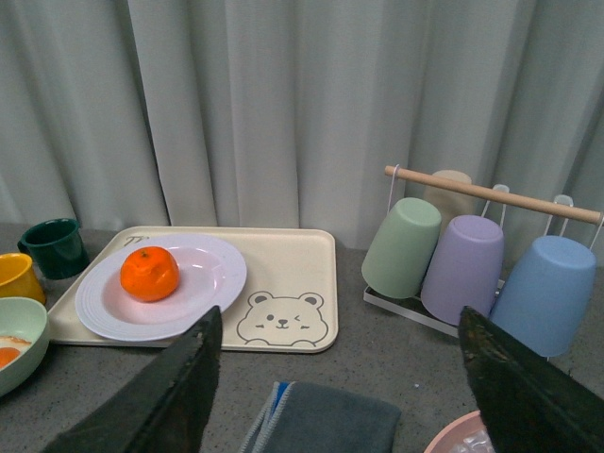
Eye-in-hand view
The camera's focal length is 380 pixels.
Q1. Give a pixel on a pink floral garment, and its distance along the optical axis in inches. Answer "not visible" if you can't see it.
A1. not visible

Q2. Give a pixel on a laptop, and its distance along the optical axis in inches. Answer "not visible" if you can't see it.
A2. not visible

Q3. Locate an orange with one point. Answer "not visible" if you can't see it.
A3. (149, 273)

